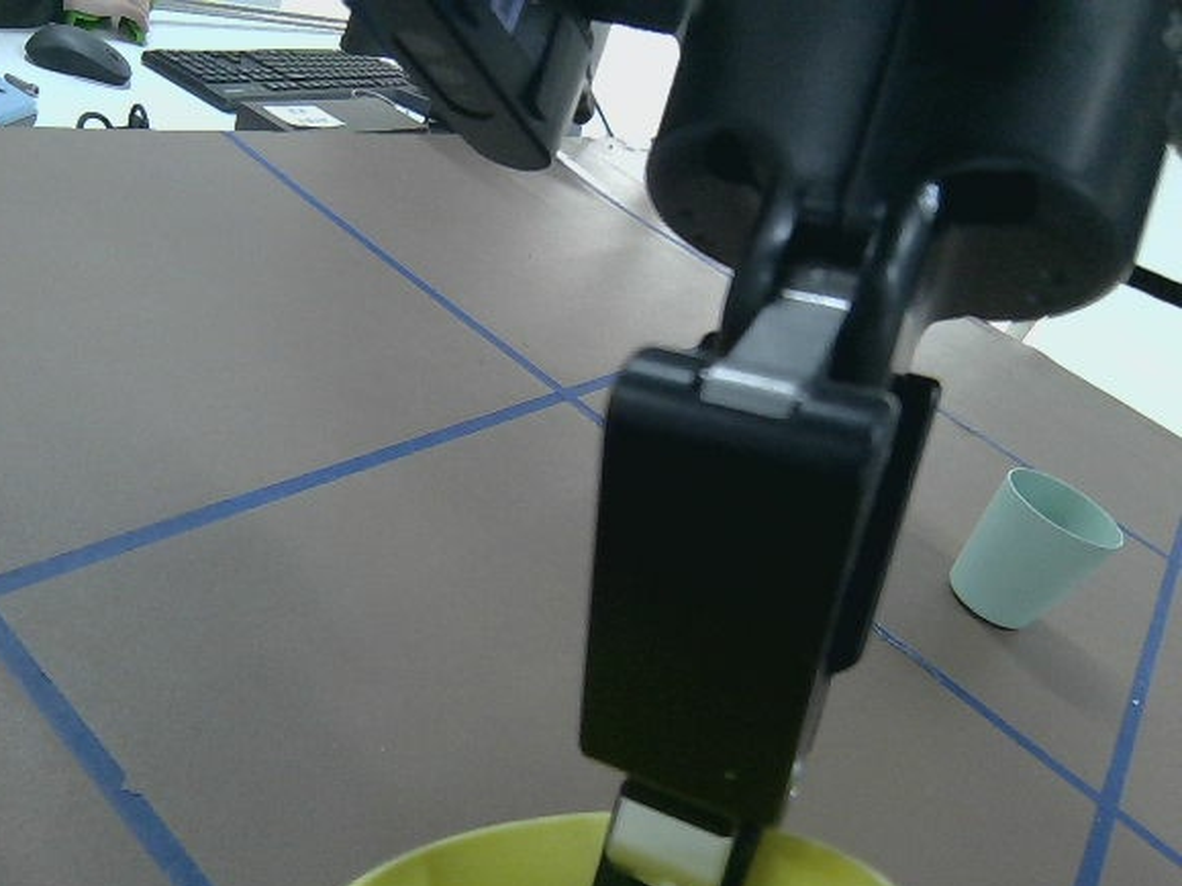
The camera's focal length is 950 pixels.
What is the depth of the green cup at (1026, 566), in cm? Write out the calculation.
Real size ≈ 10.2 cm
Opposite edges: (990, 621), (1078, 490)
Size in pixels = √((1078 − 990)² + (621 − 490)²) = 158 px
Depth = focal length × real size ÷ size in pixels = 950 × 10.2 ÷ 158 = 61.3 cm
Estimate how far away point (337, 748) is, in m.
0.364
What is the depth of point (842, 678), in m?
0.512
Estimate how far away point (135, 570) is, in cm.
39.7
